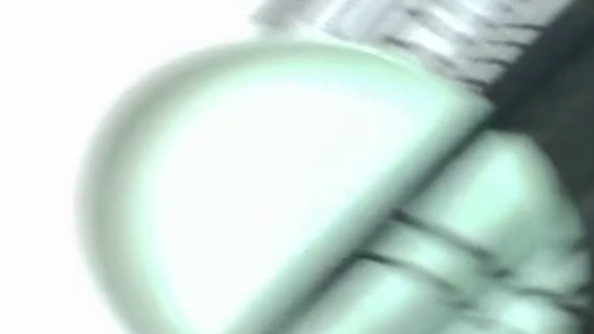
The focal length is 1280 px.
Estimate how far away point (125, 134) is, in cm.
45.0
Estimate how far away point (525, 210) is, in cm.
47.4
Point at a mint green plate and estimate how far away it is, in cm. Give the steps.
Location: (235, 172)
Opposite edges: (82, 201), (584, 284)
Span in pixels = √((584 - 82)² + (284 - 201)²) = 509 px
True span ≈ 19.7 cm
Distance = focal length × true span / span in pixels = 1280 × 19.7 / 509 = 49.5 cm
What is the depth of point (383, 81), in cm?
44.0
